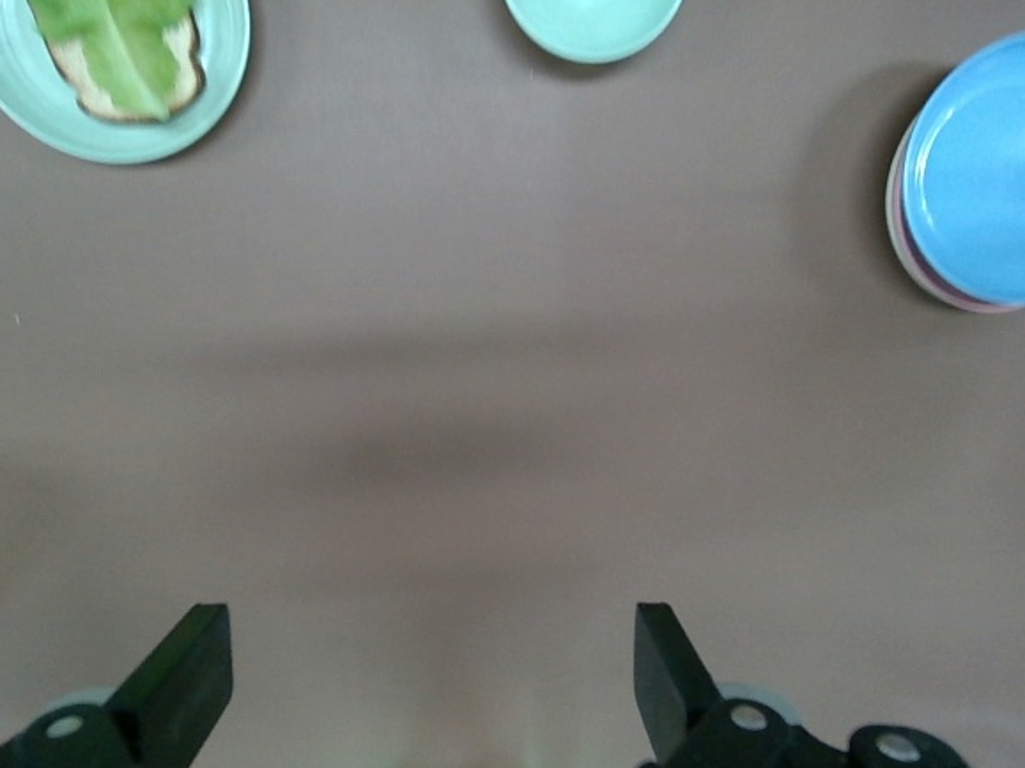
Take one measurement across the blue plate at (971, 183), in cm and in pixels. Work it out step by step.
Real size ≈ 18.6 cm
Opposite edges: (971, 57), (971, 294)
Size in the image = 294 − 57 = 237 px
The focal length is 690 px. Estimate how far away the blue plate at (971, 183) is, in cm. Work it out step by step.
Depth = focal length × real size / size in the image = 690 × 18.6 / 237 = 54.2 cm
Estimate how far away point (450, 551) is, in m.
0.613
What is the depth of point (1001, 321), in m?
0.601
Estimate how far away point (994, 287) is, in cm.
57.3
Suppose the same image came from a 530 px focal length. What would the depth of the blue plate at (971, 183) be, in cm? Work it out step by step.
Depth = focal length × real size / size in the image = 530 × 18.6 / 237 = 41.6 cm
